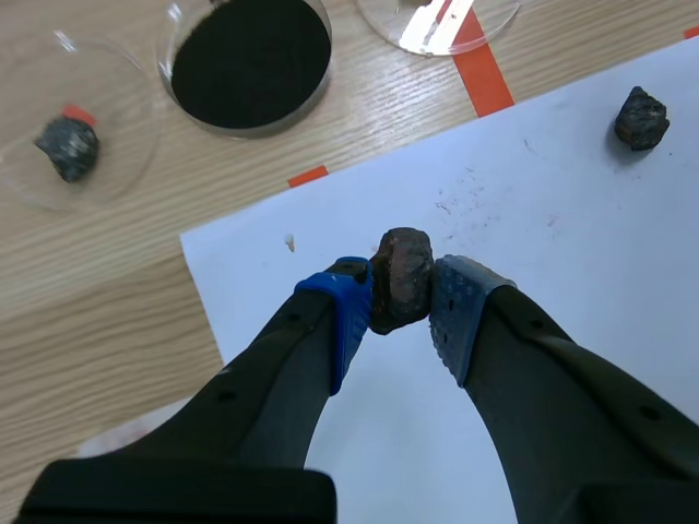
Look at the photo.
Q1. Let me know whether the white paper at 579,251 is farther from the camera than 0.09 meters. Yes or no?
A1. Yes

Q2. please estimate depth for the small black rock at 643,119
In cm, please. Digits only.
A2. 19.3

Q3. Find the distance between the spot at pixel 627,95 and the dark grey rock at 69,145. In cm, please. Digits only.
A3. 26.6

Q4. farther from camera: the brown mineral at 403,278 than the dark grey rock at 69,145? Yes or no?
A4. No

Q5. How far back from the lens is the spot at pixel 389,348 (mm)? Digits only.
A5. 204

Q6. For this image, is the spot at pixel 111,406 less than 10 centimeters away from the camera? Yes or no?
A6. No

